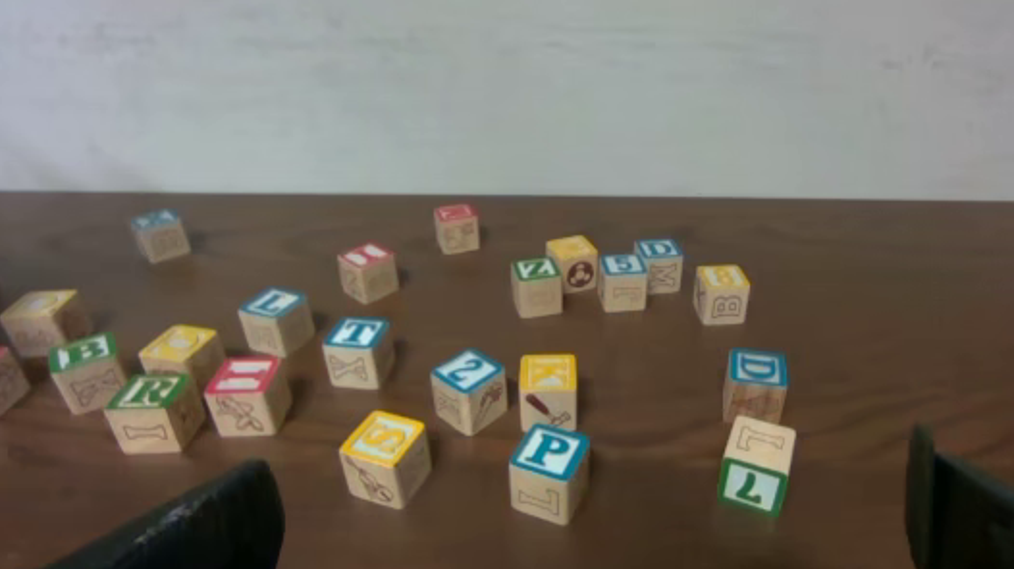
Question: check: width of the yellow-faced cube @ 720,292 < 3 in? (yes/no)
Answer: yes

Question: Does the patterned cube @ 467,380 measure less than 0.9 in from side to side? (yes/no)
Answer: no

